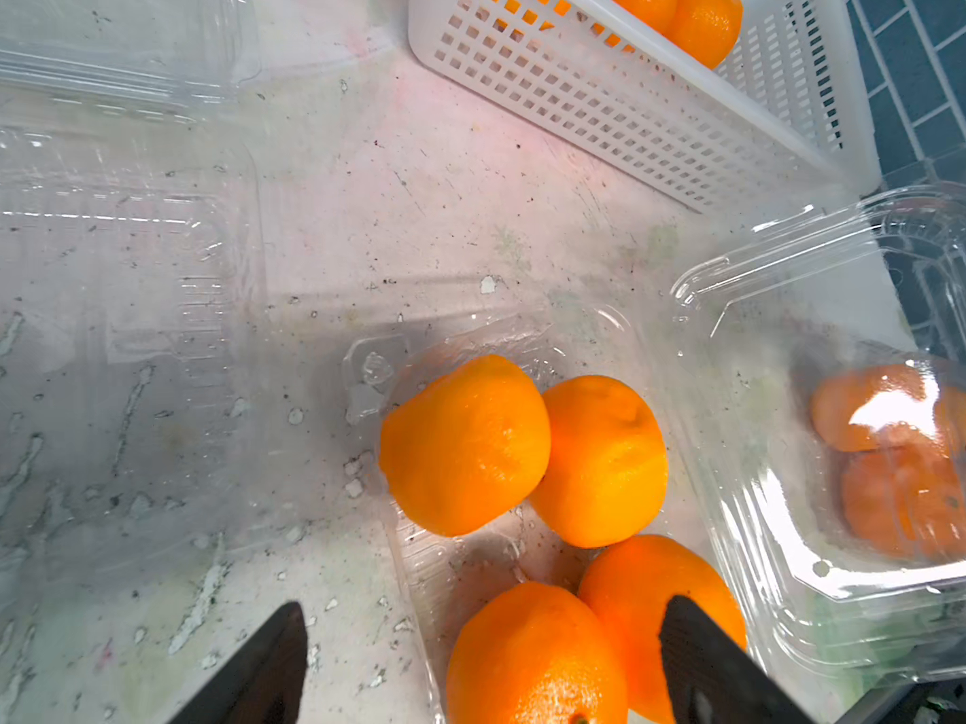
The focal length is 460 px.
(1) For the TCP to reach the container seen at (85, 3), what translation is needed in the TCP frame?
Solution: Left: 18.6 cm; up: 12.5 cm; forward: 19.6 cm.
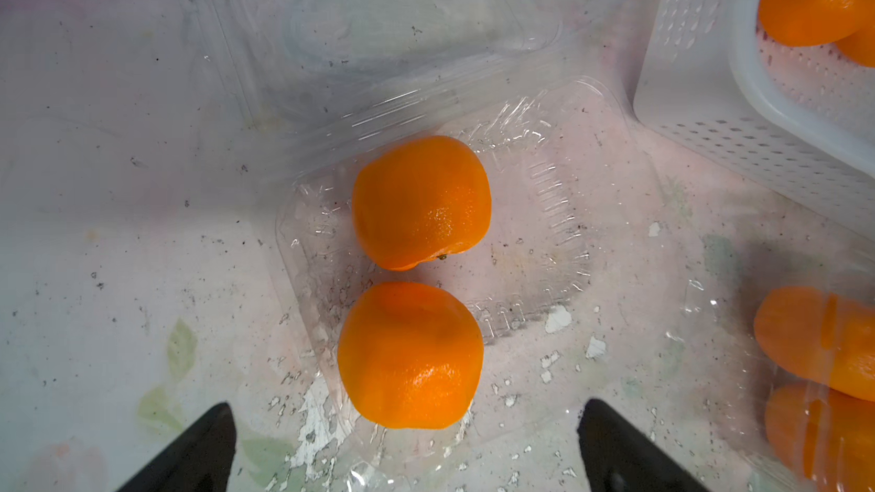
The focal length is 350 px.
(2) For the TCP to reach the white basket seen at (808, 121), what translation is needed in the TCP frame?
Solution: Right: 18.4 cm; up: 4.7 cm; forward: 9.8 cm.
